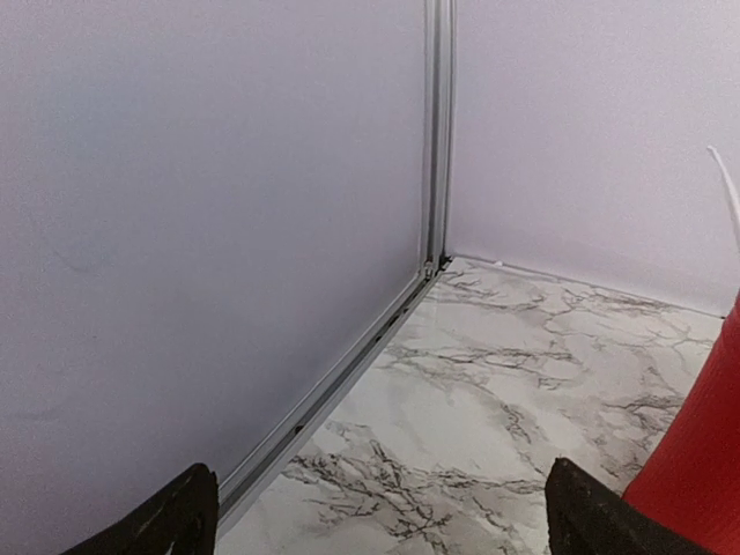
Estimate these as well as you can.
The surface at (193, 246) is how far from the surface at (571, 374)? 0.310m
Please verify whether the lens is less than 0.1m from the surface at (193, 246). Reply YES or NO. NO
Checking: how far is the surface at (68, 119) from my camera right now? 0.126m
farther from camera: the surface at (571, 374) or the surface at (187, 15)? the surface at (571, 374)
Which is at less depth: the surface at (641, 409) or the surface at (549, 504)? the surface at (549, 504)
